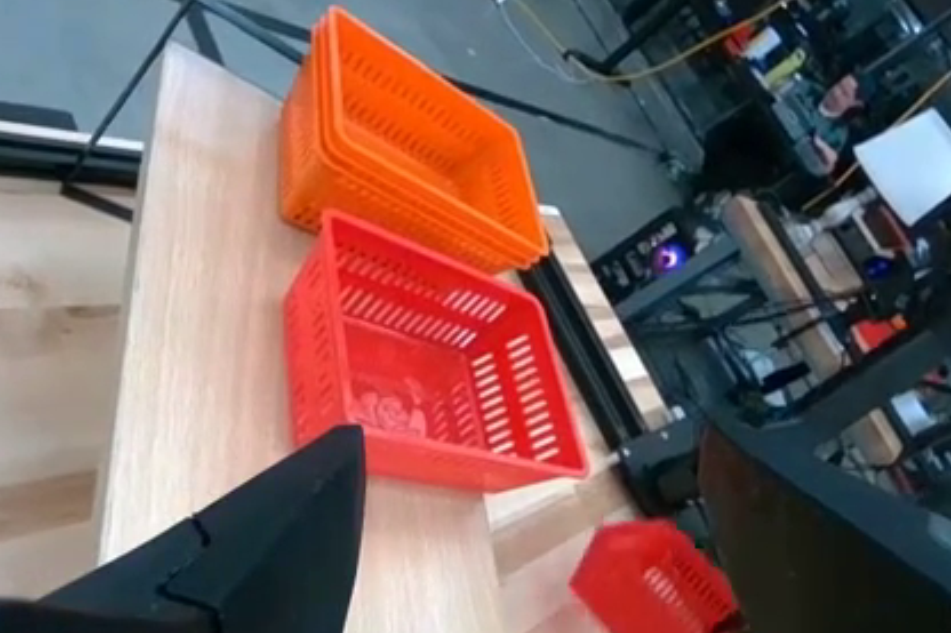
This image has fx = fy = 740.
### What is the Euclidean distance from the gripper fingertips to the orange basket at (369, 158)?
0.278 m

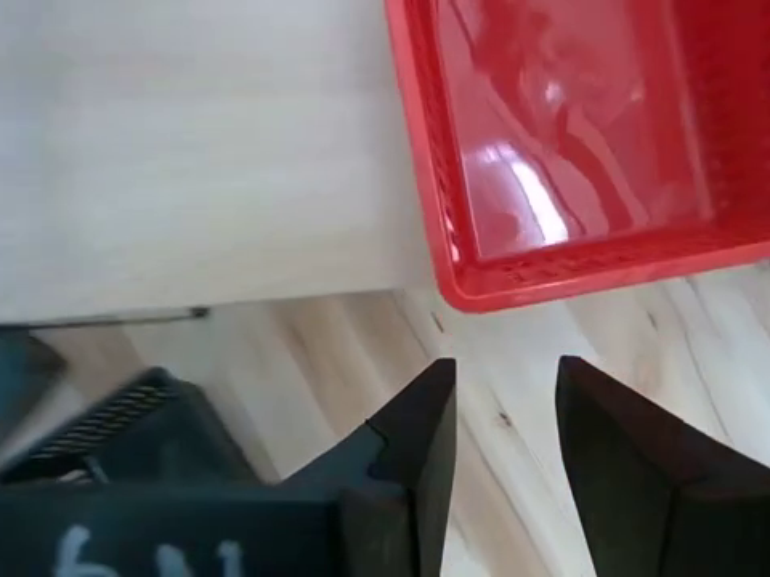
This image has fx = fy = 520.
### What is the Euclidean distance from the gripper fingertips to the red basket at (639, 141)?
0.135 m

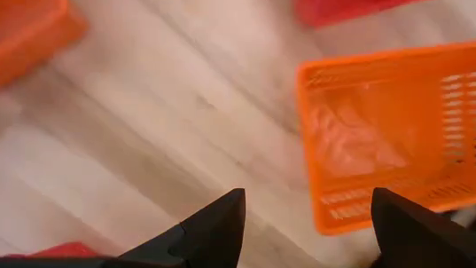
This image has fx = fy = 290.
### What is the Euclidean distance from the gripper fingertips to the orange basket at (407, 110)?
0.187 m

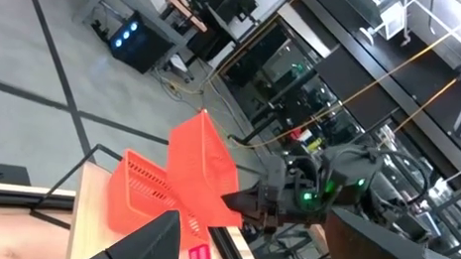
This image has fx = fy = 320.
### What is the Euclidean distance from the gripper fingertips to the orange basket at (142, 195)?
0.425 m

